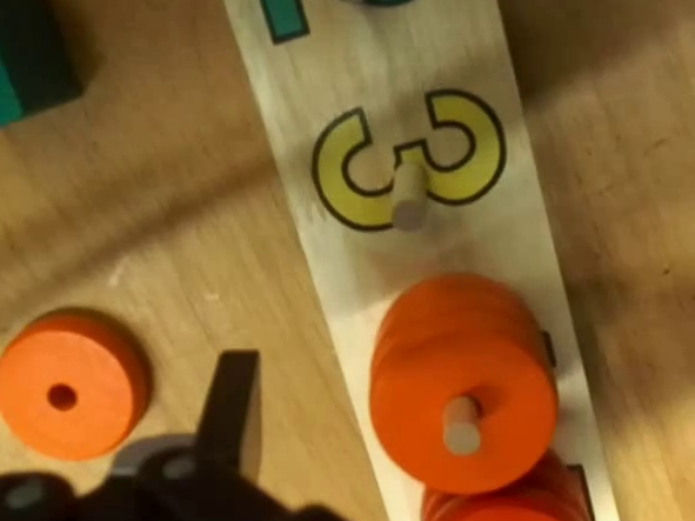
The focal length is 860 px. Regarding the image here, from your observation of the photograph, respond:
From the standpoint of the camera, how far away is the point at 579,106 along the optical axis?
18.8 centimetres

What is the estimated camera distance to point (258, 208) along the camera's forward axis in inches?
7.92

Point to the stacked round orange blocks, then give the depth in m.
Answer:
[454, 358], 0.163 m

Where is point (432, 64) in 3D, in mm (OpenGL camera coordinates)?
(17, 41, -179)

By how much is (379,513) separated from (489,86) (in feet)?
0.37

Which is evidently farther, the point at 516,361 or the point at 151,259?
the point at 151,259

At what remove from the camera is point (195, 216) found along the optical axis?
0.20 metres

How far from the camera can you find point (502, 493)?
177 millimetres

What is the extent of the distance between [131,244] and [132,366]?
0.098ft

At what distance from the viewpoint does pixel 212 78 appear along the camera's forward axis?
0.632ft

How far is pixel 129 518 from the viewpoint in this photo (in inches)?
4.37

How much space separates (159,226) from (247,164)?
0.03 meters

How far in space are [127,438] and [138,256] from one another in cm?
4.6

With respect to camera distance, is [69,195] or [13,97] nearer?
[13,97]

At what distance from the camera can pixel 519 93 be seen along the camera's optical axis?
0.18 meters

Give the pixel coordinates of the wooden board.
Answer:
[399,65]

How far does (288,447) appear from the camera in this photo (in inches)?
8.64

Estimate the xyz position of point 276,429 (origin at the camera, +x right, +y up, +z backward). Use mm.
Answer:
(-18, -43, -218)

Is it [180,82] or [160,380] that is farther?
[160,380]
